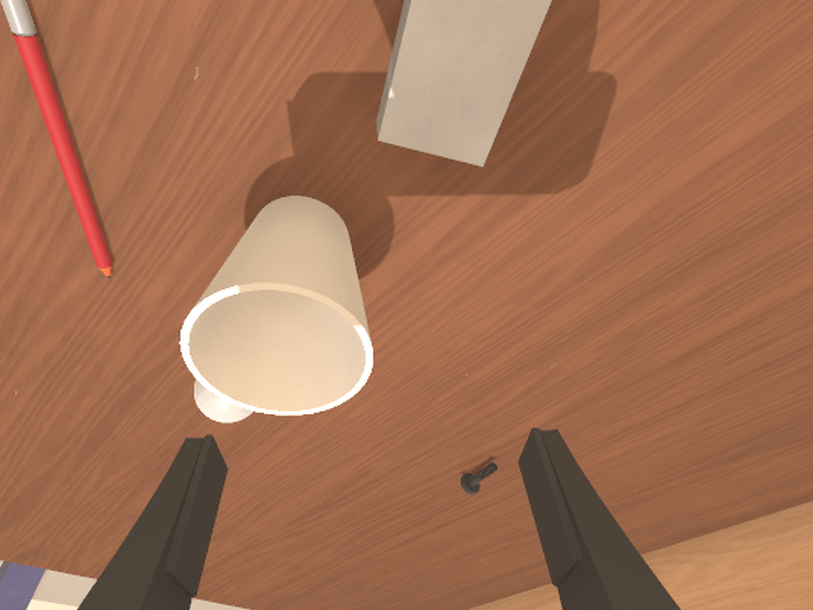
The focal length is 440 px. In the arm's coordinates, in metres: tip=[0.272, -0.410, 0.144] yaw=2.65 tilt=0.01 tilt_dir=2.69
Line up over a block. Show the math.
Block: at (460, 58)
Spot straight below the gripper: (367, 196)
Offset right in the image: about 0.035 m
Offset up in the image: about 0.065 m
Image right, in the arm's axes = (cos(yaw), sin(yaw)) = (cos(2.65), sin(2.65)) = (-0.882, 0.472)
Image up, in the arm's axes = (-sin(yaw), cos(yaw)) = (-0.472, -0.882)
Move = offset right * image right + offset up * image up = 0.035 * (-0.882, 0.472) + 0.065 * (-0.472, -0.882) = (-0.062, -0.041) m
Goal = tip + move = (0.272, -0.410) + (-0.062, -0.041) = (0.210, -0.451) m
Length of the move = sqrt((-0.062)^2 + (-0.041)^2) = 0.074 m
Lined up already (within 0.02 m)? 0.074 >= 0.02, so no
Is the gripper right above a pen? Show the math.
Pen: at (55, 122)
Spot straight below the gripper: (367, 196)
Offset right in the image: about -0.132 m
Offset up in the image: about 0.039 m
Image right, in the arm's axes = (cos(yaw), sin(yaw)) = (cos(2.65), sin(2.65)) = (-0.882, 0.472)
Image up, in the arm's axes = (-sin(yaw), cos(yaw)) = (-0.472, -0.882)
Move = offset right * image right + offset up * image up = -0.132 * (-0.882, 0.472) + 0.039 * (-0.472, -0.882) = (0.098, -0.097) m
Goal = tip + move = (0.272, -0.410) + (0.098, -0.097) = (0.370, -0.507) m
Length of the move = sqrt(0.098^2 + (-0.097)^2) = 0.138 m
Lined up (within 0.02 m)? 0.138 >= 0.02, so no
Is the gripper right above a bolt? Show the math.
Bolt: at (473, 480)
Spot straight below the gripper: (367, 196)
Offset right in the image: about 0.092 m
Offset up in the image: about -0.272 m
Image right, in the arm's axes = (cos(yaw), sin(yaw)) = (cos(2.65), sin(2.65)) = (-0.882, 0.472)
Image up, in the arm's axes = (-sin(yaw), cos(yaw)) = (-0.472, -0.882)
Move = offset right * image right + offset up * image up = 0.092 * (-0.882, 0.472) + (-0.272) * (-0.472, -0.882) = (0.047, 0.283) m
Goal = tip + move = (0.272, -0.410) + (0.047, 0.283) = (0.319, -0.127) m
Length of the move = sqrt(0.047^2 + 0.283^2) = 0.287 m
Lined up (within 0.02 m)? 0.287 >= 0.02, so no
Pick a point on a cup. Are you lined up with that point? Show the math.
Cup: at (282, 330)
Spot straight below the gripper: (367, 196)
Offset right in the image: about -0.045 m
Offset up in the image: about -0.051 m
Image right, in the arm's axes = (cos(yaw), sin(yaw)) = (cos(2.65), sin(2.65)) = (-0.882, 0.472)
Image up, in the arm's axes = (-sin(yaw), cos(yaw)) = (-0.472, -0.882)
Move = offset right * image right + offset up * image up = -0.045 * (-0.882, 0.472) + (-0.051) * (-0.472, -0.882) = (0.064, 0.024) m
Goal = tip + move = (0.272, -0.410) + (0.064, 0.024) = (0.336, -0.386) m
Length of the move = sqrt(0.064^2 + 0.024^2) = 0.068 m
Lined up (within 0.02 m)? 0.068 >= 0.02, so no
